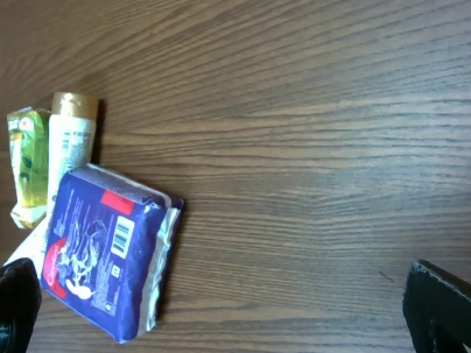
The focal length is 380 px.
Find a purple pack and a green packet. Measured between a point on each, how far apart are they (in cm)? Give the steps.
Purple pack: pixel (114, 218), depth ≈ 33.1 cm
Green packet: pixel (29, 119), depth ≈ 42.4 cm
Gap in the image plane ≈ 15.3 cm
Depth gap = 42.4 − 33.1 = 9.3 cm
Distance = √(gap in the image plane² + depth gap²) = √(15.3² + 9.3²) = 17.9 cm
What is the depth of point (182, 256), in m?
0.361
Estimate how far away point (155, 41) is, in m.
0.398
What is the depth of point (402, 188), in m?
0.272
